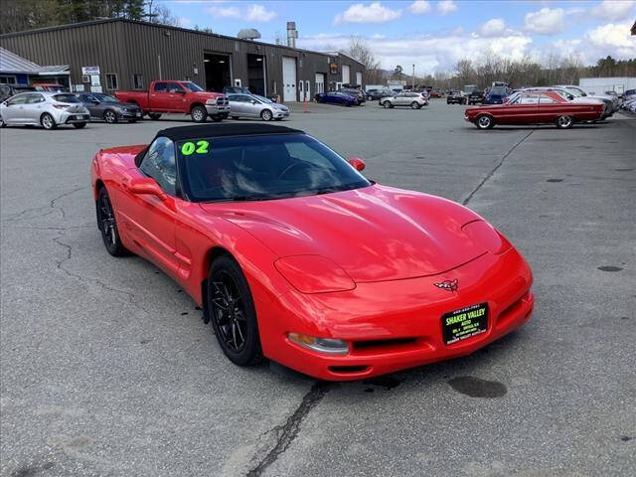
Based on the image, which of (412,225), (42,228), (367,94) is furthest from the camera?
(367,94)

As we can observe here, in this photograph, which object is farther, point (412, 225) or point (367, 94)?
point (367, 94)

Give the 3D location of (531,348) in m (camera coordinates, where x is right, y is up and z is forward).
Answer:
(1.32, -0.68, 3.49)

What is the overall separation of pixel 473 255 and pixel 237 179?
184 cm

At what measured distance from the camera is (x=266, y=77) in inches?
2183

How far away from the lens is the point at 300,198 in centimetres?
402

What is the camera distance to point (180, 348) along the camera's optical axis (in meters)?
3.70

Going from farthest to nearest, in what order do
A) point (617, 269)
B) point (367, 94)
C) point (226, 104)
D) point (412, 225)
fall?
point (367, 94) → point (226, 104) → point (617, 269) → point (412, 225)

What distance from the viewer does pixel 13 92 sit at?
3120 centimetres

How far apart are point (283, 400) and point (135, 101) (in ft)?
94.9

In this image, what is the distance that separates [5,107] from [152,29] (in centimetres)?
1703

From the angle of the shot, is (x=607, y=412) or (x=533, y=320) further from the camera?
(x=533, y=320)

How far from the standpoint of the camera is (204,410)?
2955 mm

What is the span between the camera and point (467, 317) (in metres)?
2.99

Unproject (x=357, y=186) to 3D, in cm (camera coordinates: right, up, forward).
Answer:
(31, 41, 445)

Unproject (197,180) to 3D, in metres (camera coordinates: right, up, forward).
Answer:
(-0.89, 0.43, 4.15)

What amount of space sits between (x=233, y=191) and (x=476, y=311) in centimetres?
196

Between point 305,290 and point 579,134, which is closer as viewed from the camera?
point 305,290

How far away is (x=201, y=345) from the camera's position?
373cm

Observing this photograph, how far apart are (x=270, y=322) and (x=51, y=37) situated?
4456cm

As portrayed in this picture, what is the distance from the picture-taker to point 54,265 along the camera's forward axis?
18.0 feet

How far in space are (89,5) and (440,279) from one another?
242ft

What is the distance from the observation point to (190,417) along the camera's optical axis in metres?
2.90
